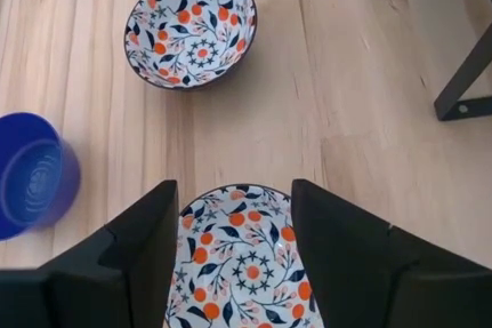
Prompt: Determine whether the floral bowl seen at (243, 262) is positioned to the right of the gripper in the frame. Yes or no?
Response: Yes

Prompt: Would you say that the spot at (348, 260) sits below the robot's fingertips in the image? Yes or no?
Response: Yes.

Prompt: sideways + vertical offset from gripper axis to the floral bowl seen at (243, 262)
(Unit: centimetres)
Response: It's 2.0 cm right and 13.7 cm down in the gripper's frame.

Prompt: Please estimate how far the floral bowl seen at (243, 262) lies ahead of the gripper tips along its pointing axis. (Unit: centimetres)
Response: 14.1 cm more.

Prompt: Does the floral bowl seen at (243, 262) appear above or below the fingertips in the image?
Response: In the image, the floral bowl seen at (243, 262) is below the fingertips.

